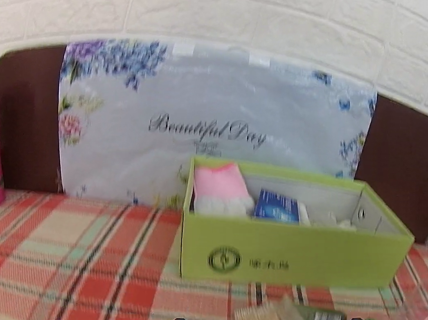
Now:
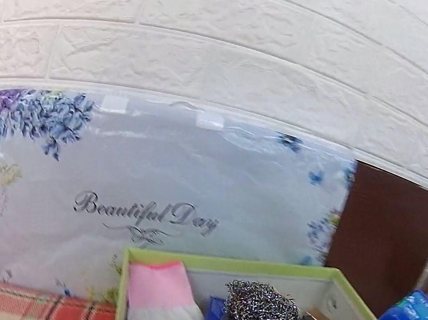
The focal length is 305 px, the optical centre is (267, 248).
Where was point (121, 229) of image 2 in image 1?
[187, 144]
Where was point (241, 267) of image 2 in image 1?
[285, 175]
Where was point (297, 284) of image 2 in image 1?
[332, 194]
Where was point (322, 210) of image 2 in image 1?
[351, 132]
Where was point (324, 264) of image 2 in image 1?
[354, 178]
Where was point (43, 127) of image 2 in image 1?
[124, 67]
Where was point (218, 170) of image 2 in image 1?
[266, 97]
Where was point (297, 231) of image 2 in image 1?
[331, 149]
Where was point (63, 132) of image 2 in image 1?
[141, 70]
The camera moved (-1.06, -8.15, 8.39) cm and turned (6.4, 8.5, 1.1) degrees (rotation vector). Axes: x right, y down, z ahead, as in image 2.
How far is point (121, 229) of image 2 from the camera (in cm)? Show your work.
Match in image 1: (187, 144)
Lens distortion: too large to triangulate
Depth by eye ≈ 32.7 cm
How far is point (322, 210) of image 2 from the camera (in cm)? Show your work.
Match in image 1: (351, 132)
Lens distortion: too large to triangulate
Depth by eye ≈ 37.9 cm
